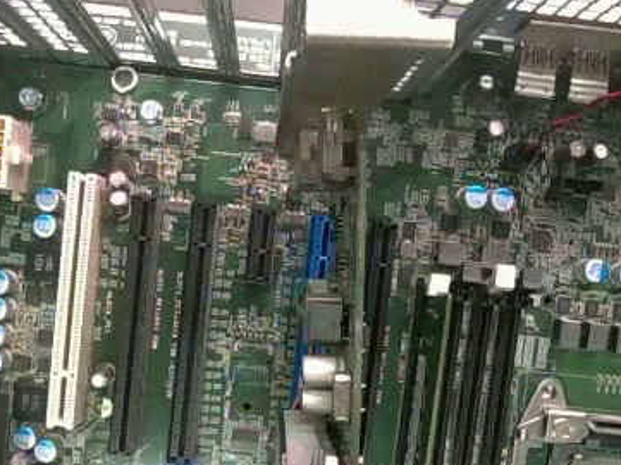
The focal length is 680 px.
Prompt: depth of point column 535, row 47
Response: approximately 9.0 inches

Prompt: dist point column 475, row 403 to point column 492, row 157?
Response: approximately 3.4 inches

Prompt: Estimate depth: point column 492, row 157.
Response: approximately 9.7 inches

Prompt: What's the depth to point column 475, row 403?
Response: approximately 9.4 inches

